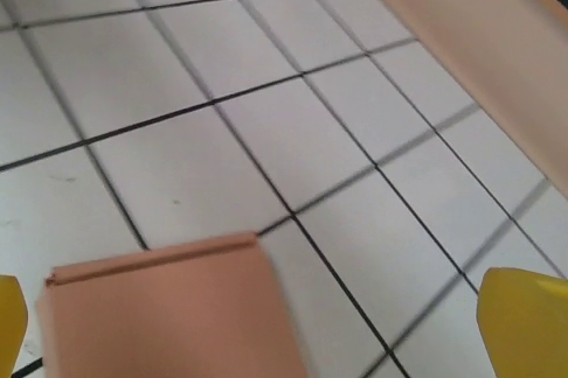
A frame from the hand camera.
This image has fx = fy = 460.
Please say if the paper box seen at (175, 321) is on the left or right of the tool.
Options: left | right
left
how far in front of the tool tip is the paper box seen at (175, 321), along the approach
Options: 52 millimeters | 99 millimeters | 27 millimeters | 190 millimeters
99 millimeters
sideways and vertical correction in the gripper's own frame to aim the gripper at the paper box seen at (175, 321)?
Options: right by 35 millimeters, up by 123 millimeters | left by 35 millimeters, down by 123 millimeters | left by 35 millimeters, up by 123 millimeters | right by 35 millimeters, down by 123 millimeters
left by 35 millimeters, down by 123 millimeters
